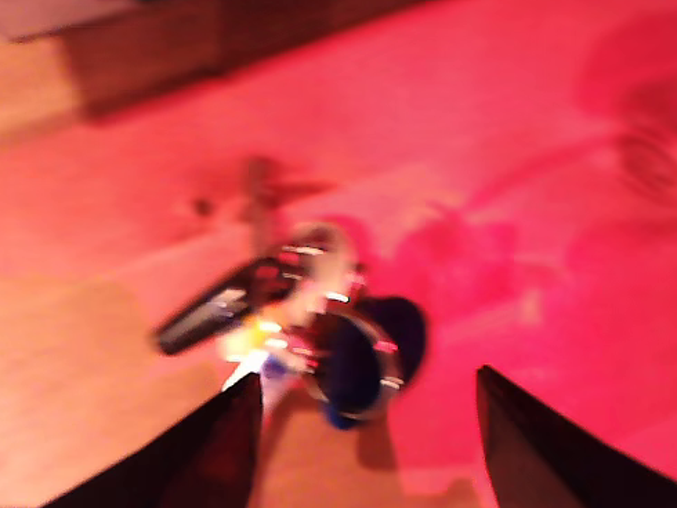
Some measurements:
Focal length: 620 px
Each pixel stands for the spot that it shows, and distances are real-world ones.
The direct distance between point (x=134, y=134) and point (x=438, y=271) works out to 0.097 m.
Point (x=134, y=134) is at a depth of 0.183 m.
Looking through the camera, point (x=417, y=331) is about 0.172 m away.
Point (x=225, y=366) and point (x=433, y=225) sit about 0.073 m from each other.
